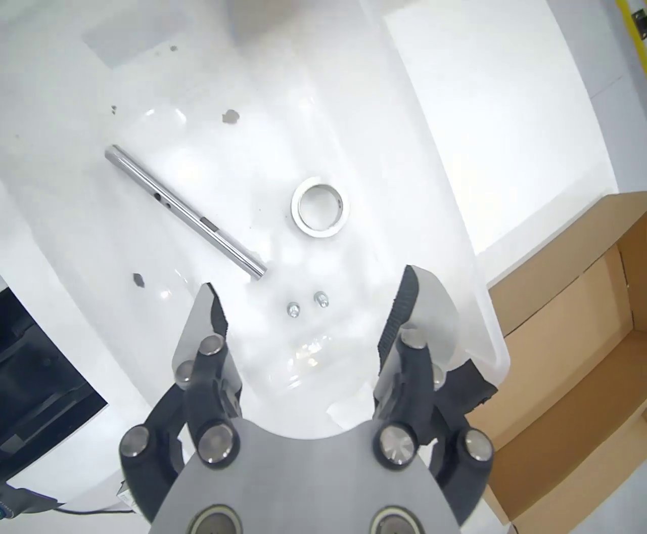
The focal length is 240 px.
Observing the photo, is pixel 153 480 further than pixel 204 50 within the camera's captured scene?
No

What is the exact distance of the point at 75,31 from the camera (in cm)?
18.0

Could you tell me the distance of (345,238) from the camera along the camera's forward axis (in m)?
0.234

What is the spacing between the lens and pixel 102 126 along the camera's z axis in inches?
7.56

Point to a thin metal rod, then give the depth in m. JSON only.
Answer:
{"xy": [184, 213], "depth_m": 0.203}

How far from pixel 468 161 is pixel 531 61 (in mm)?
150

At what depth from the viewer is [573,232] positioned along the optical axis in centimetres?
26.1

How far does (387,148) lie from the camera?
0.228 metres

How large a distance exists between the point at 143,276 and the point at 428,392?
232 mm

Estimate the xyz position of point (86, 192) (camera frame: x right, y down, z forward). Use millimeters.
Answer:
(-193, -64, 197)

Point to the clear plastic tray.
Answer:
[455,213]

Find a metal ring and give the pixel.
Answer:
[319,204]

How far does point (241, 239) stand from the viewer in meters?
0.219

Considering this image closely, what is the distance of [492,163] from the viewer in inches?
9.73

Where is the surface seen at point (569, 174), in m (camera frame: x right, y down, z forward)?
(0.303, -0.112, 0.264)

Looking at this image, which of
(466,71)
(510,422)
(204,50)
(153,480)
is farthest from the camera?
(510,422)

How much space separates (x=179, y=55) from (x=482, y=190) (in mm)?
313

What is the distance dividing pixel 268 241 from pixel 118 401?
0.196 meters

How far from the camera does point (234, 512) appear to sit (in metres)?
0.047

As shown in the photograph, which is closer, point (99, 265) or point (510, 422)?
point (99, 265)
